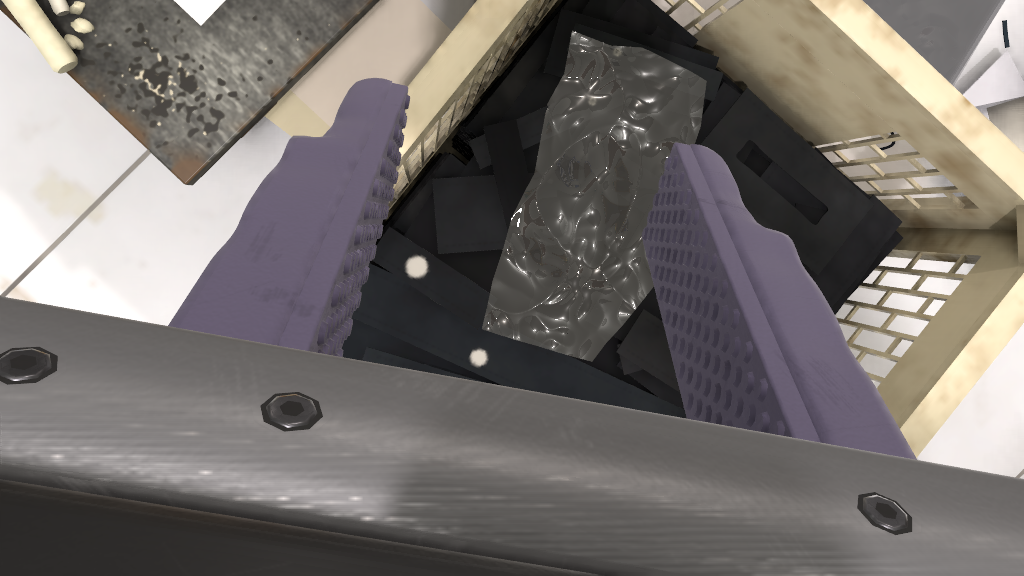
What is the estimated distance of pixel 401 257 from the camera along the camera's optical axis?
46.0 centimetres

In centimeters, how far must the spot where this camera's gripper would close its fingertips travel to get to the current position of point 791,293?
7.2

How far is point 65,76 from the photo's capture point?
53.7cm

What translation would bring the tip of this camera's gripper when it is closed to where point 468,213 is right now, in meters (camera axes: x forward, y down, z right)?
(0.279, -0.014, -0.027)

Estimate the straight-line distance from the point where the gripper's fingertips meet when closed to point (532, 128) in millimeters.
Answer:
287

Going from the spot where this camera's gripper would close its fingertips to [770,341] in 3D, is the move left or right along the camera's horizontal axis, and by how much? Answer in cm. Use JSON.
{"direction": "right", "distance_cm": 3.1}

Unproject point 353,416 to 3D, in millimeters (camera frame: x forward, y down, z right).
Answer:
(70, 10, -13)

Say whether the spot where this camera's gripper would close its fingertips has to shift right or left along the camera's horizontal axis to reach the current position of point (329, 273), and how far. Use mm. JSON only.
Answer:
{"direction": "left", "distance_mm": 27}

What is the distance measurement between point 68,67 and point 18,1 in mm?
34

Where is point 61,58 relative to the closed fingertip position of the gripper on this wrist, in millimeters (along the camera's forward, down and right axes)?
(211, -79, -210)

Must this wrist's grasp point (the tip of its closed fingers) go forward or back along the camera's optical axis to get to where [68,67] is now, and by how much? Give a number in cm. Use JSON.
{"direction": "forward", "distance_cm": 21.8}

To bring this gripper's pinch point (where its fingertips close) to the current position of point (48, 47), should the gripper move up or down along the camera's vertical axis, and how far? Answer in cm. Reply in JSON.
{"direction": "up", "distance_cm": 8.4}

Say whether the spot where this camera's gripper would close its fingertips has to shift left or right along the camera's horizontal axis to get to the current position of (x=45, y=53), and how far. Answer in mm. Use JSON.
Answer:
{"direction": "left", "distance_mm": 217}

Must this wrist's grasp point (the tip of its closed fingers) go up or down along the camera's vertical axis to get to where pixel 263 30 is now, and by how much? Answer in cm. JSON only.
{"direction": "up", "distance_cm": 9.8}

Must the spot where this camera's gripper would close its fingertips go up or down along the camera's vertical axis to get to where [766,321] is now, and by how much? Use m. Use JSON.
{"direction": "down", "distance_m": 0.031}

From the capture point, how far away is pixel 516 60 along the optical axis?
0.469m

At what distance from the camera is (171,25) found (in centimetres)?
41.1

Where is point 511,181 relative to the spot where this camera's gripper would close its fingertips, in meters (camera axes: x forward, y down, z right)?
(0.280, -0.031, -0.004)
